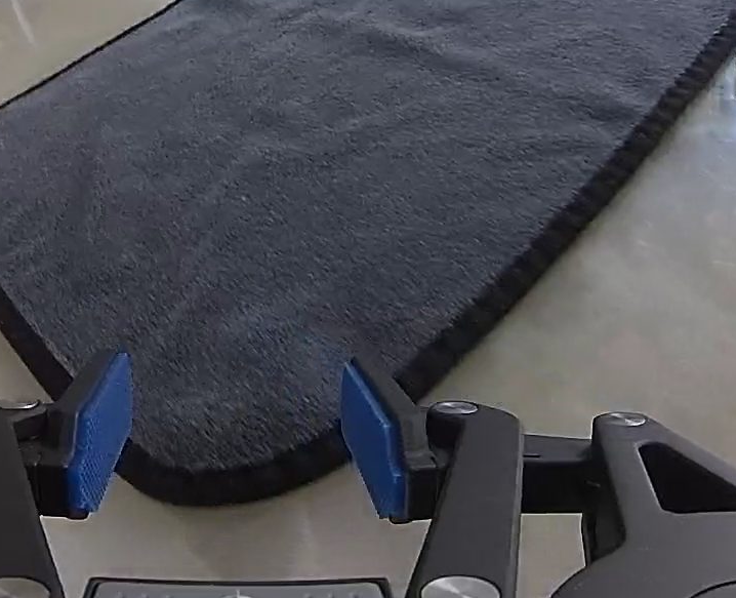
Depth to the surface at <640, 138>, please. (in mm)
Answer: Depth: 231 mm.
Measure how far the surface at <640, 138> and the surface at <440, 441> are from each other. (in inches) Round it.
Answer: Just about 6 in.
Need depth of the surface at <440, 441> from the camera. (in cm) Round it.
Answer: Around 10 cm.
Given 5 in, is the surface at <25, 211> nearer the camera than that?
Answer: Nope
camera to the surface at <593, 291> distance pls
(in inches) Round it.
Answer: The depth is 8 in.
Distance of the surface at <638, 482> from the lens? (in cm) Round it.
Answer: Looks like 8 cm.
